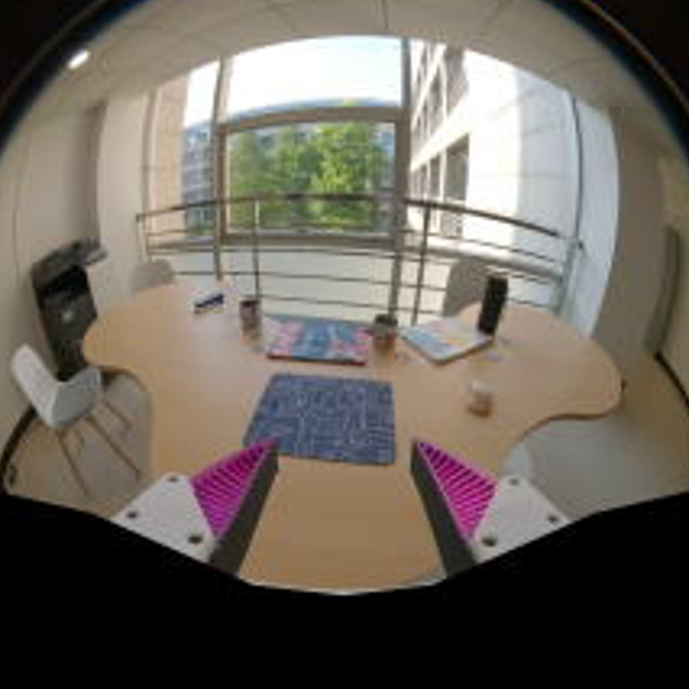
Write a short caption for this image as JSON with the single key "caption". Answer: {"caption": "A gripper reaching over a curved table in a bright room"}
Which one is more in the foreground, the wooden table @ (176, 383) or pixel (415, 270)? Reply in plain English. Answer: The wooden table @ (176, 383), it seems.
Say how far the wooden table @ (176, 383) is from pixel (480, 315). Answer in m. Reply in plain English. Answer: Somewhere around 1.03 metres.
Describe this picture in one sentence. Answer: A gripper with pink ribbed fingers faces a curved wooden table holding a patterned mat and various small items, in a room with a large window.
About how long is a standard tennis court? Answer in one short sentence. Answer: A standard tennis court is about 23.8 metres long.
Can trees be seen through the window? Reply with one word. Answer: Yes
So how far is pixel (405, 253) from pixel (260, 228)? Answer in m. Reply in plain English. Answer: I'd say 1.19 metres.
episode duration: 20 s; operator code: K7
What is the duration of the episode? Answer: 20 seconds
